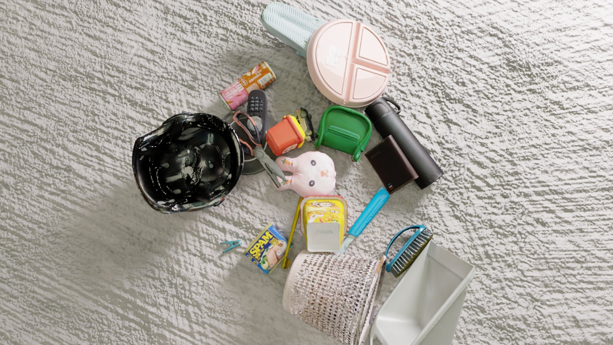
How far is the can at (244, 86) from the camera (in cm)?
112.4
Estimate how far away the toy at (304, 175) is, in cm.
109.7
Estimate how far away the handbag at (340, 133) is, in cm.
109.1
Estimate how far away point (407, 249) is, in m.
1.035
